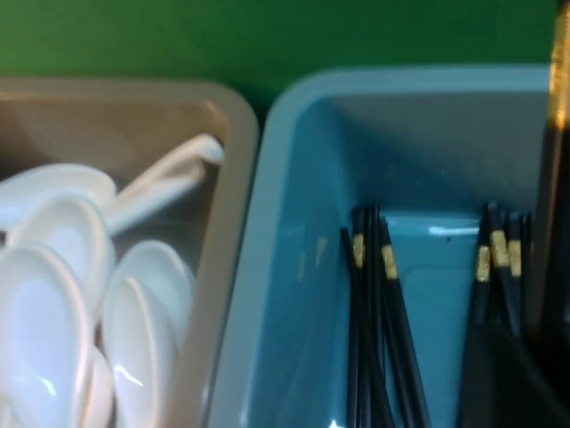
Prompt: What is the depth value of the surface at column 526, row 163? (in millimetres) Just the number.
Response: 262

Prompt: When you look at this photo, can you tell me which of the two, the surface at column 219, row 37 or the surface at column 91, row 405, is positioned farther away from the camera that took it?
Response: surface at column 219, row 37

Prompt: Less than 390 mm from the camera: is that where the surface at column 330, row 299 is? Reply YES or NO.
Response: YES.

